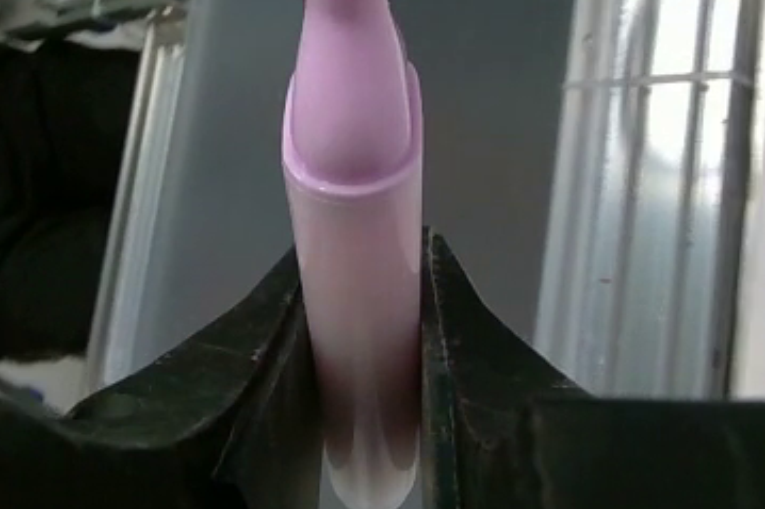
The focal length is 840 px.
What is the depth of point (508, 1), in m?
0.480
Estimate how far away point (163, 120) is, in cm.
75.3
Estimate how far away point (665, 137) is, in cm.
39.3
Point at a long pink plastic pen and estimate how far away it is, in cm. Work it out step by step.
Pixel: (352, 113)
Edge pixels: (288, 192), (420, 192)
Size in pixels = 420 - 288 = 132 px
Real size ≈ 1.4 cm
Depth = focal length × real size / size in pixels = 840 × 1.4 / 132 = 8.9 cm
